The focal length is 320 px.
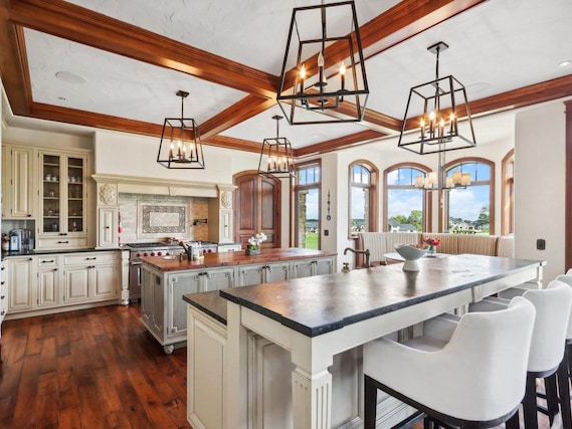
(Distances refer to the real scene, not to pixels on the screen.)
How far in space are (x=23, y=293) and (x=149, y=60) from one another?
147 inches

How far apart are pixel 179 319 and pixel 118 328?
3.96 feet

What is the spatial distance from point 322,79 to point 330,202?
5334mm

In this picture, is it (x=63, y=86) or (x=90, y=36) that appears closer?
(x=90, y=36)

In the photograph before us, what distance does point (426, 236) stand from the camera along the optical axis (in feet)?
22.0

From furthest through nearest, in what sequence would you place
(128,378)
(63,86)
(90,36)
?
(63,86) > (128,378) > (90,36)

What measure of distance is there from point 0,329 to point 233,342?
3725 millimetres

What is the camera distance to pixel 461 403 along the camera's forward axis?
1.31 m

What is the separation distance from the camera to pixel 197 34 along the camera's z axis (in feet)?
8.47

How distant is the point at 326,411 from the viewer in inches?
49.1

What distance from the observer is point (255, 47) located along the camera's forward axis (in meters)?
2.77

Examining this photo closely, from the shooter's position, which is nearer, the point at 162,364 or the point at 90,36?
the point at 90,36

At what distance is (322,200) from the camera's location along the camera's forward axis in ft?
23.2

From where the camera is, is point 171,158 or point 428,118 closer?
point 428,118

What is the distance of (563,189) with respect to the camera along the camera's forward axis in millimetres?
3684

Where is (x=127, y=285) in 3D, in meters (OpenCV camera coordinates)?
(-2.53, 1.13, 4.97)

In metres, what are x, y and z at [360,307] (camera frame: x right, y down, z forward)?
(0.33, 0.42, 1.43)

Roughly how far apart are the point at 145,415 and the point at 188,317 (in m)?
0.85

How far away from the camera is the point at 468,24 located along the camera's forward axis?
2464mm

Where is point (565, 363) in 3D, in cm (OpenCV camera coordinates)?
(177, 94, 204)

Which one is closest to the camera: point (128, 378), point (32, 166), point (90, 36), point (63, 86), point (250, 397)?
point (250, 397)

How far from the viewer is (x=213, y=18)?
7.73ft

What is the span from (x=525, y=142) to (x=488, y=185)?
290 cm
